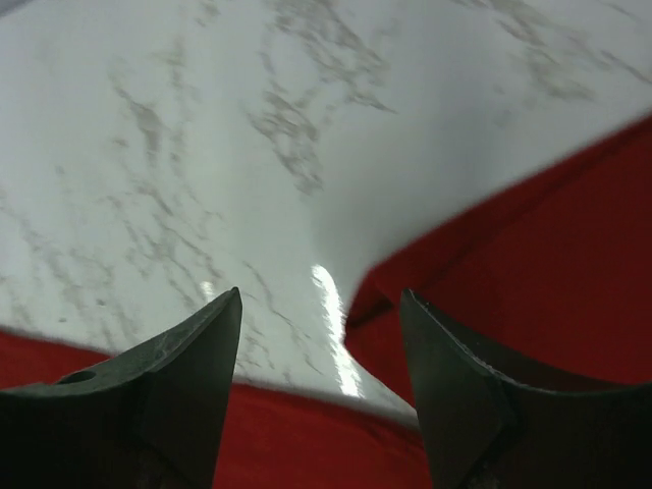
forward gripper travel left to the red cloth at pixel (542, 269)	14 mm.
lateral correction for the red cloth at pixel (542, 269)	Right.
